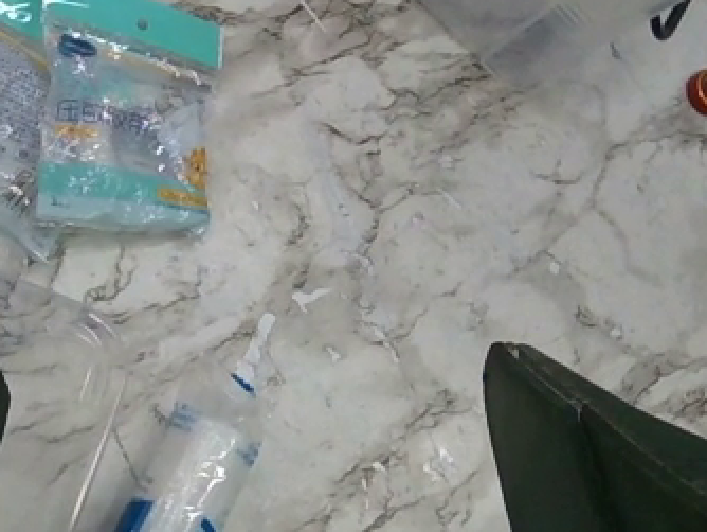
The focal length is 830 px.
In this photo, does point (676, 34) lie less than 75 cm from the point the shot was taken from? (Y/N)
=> Y
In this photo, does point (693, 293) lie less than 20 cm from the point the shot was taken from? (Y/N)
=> N
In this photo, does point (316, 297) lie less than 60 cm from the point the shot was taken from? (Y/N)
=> Y
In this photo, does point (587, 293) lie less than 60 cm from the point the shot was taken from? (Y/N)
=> Y
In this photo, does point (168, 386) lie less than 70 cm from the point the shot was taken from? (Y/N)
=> Y
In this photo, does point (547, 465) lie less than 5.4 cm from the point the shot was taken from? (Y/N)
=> N
